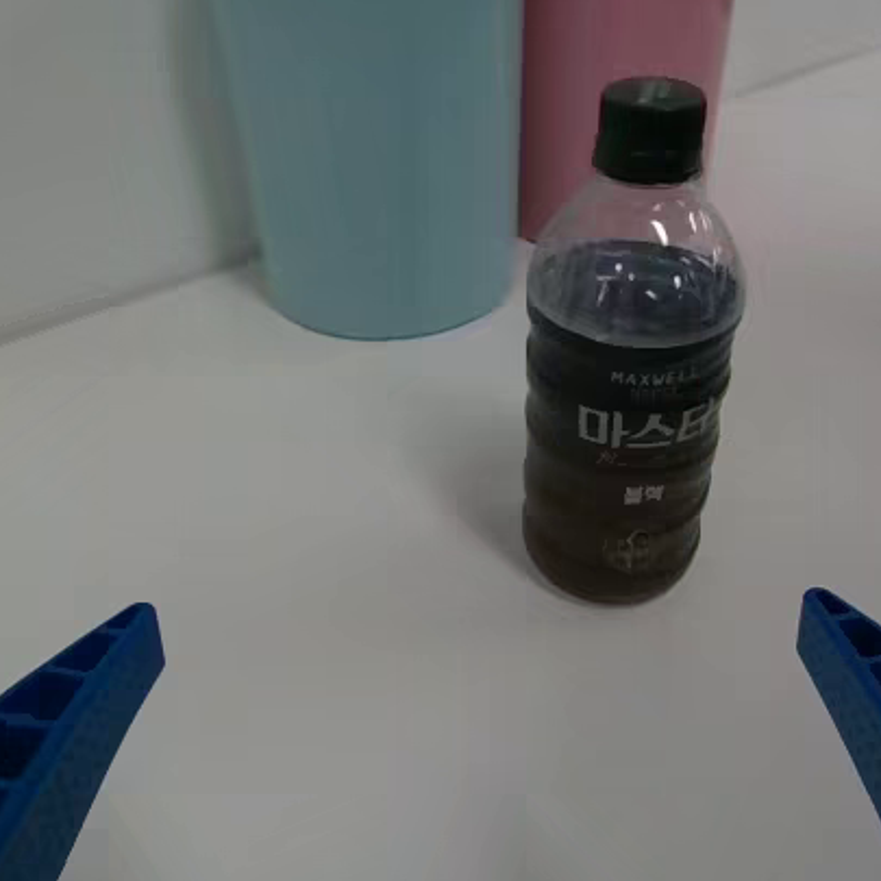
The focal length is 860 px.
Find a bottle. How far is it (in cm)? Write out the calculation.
Location: (634, 370)
Endpoints: (528, 338), (732, 342)
Apparent size = √((732 - 528)² + (342 - 338)²) = 204 px
Real size ≈ 6.3 cm
Depth = focal length · real size / apparent size = 860 · 6.3 / 204 = 26.6 cm
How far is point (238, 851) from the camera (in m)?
0.245
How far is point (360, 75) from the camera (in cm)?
38.3
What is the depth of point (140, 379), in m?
0.446
